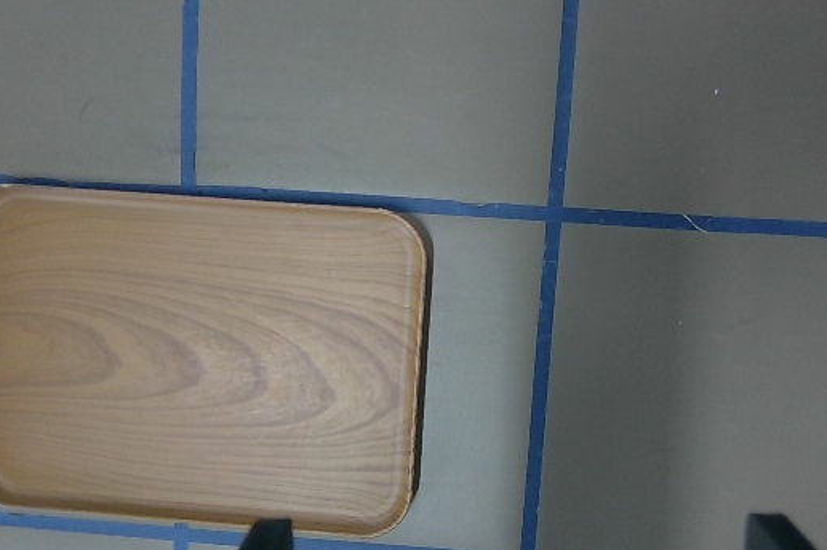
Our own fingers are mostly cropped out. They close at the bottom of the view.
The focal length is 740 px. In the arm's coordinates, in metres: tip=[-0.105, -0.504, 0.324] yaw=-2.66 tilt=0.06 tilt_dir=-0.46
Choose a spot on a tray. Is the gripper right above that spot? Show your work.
Tray: pixel (191, 358)
Where the gripper would land: (497, 322)
Gap right in the image ≈ -0.208 m
Gap up in the image ≈ -0.021 m
Image right, in the arm's axes = (cos(yaw), sin(yaw)) = (cos(-2.66), sin(-2.66)) = (-0.886, -0.463)
Image up, in the arm's axes = (-sin(yaw), cos(yaw)) = (0.463, -0.886)
Move = gap right · image right + gap up · image up = -0.208 · (-0.886, -0.463) + (-0.021) · (0.463, -0.886) = (0.175, 0.115) m
Target = tip + move = (-0.105, -0.504) + (0.175, 0.115) = (0.070, -0.389) m
Length of the move = √(0.175² + 0.115²) = 0.209 m
Lined up (within 0.02 m)? 0.209 ≥ 0.02, so no
